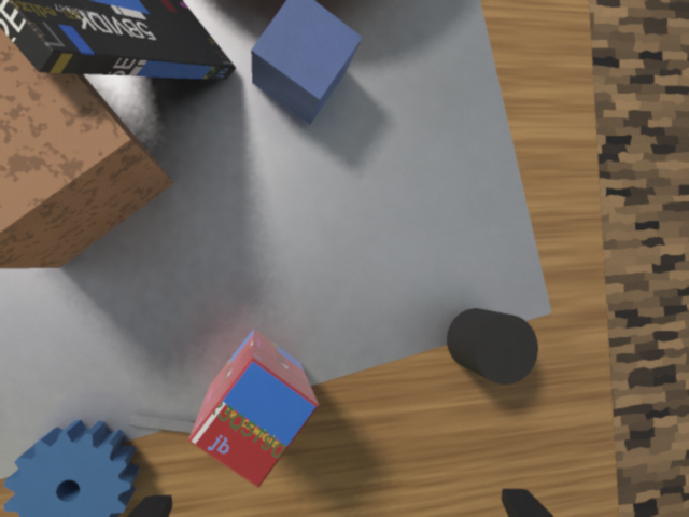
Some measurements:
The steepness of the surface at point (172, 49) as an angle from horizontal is 56°.
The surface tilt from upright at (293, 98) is 0°.
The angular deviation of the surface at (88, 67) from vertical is 0°.
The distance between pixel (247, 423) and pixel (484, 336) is 10.7 centimeters.
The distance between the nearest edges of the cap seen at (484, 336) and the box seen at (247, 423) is 7.2 centimeters.
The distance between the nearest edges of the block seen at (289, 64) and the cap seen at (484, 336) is 11.6 centimeters.
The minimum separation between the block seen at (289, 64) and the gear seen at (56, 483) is 15.8 centimeters.
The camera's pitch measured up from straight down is 11°.
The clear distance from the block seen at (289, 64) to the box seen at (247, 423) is 9.7 centimeters.
